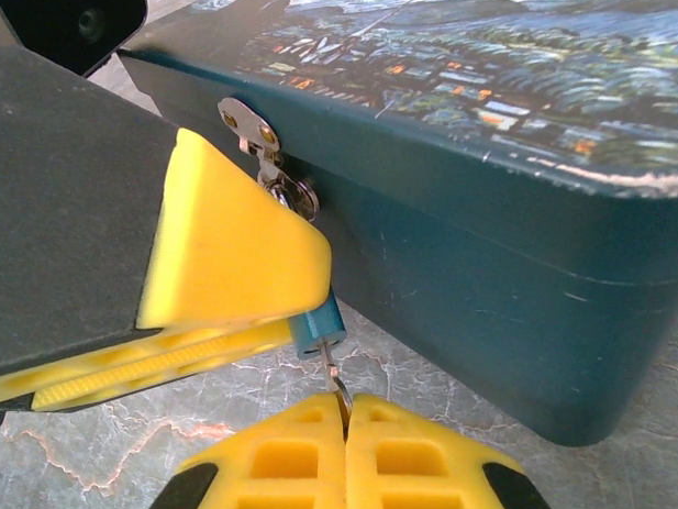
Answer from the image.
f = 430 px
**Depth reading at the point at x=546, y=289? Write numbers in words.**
Seven centimetres

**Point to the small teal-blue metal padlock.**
x=319, y=323

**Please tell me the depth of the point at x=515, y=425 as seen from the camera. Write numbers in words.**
Fourteen centimetres

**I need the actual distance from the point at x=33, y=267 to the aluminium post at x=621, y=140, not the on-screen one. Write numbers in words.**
Not in frame

